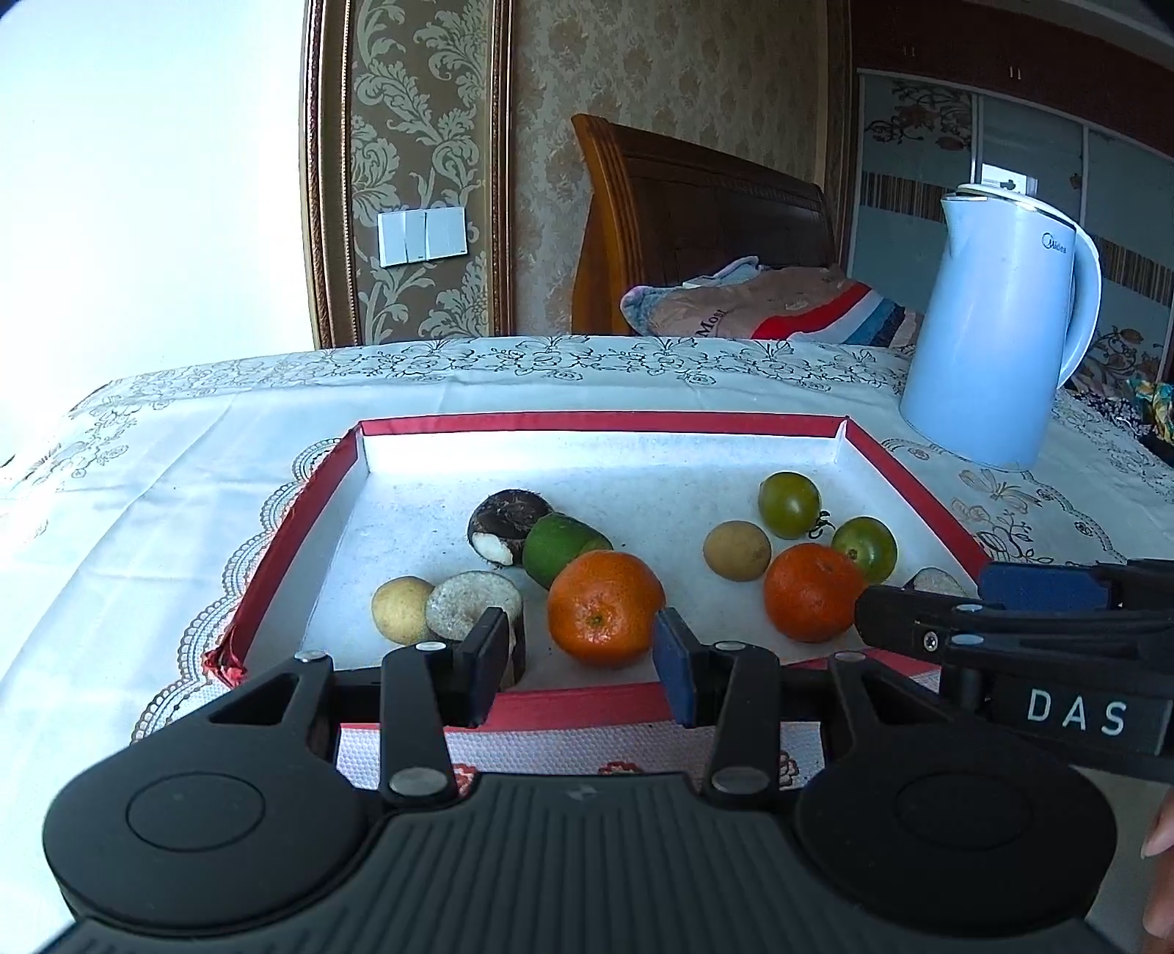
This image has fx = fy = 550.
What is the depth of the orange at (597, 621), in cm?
19.7
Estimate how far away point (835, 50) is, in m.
1.921
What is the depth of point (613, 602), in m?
0.187
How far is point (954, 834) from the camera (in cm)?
4.2
